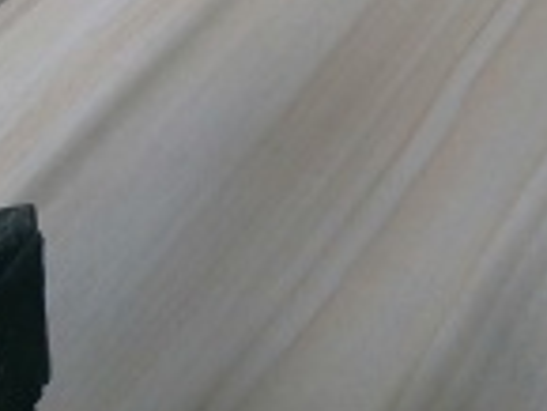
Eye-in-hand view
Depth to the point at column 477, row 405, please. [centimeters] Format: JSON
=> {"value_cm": 13.7}
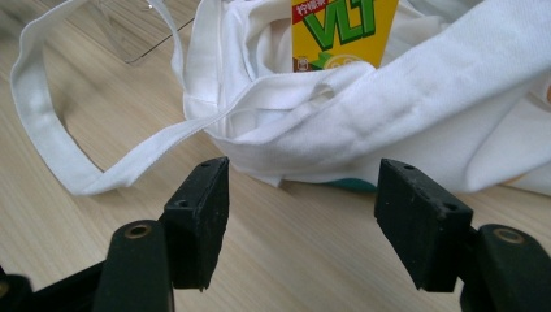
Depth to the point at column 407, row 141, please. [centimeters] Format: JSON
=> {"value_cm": 13.8}
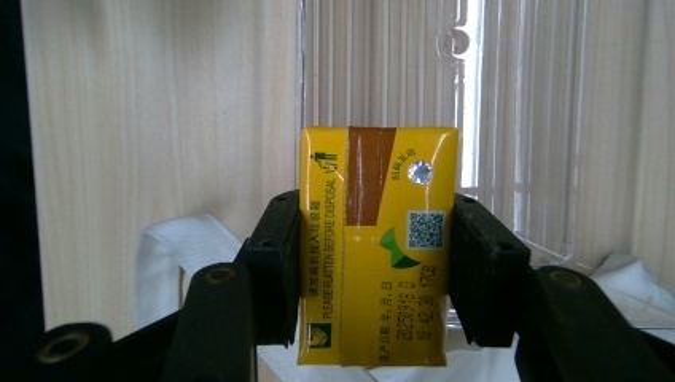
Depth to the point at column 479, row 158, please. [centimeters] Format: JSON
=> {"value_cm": 19.6}
